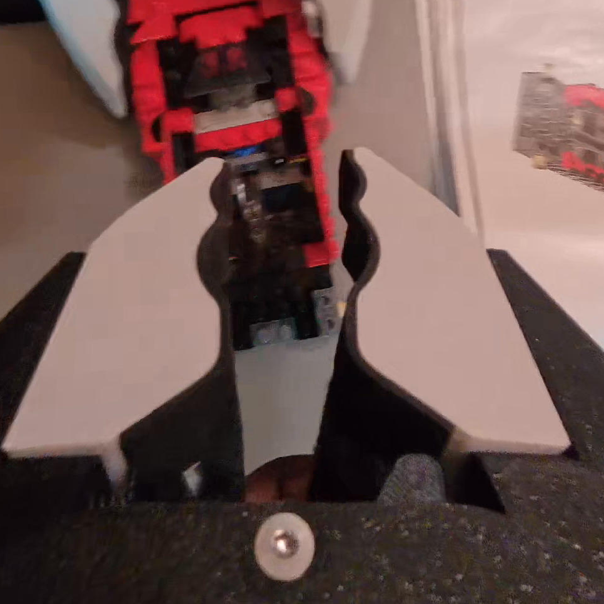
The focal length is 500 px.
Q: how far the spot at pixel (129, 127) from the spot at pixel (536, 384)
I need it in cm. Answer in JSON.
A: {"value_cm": 17.9}
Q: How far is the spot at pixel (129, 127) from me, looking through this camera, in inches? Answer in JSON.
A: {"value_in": 7.7}
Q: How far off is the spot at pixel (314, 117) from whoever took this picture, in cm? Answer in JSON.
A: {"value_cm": 16.2}
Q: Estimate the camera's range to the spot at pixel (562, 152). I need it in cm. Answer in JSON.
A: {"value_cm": 17.5}
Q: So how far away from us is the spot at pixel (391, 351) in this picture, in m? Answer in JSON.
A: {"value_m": 0.078}
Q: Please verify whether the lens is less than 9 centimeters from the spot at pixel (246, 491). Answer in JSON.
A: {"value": false}
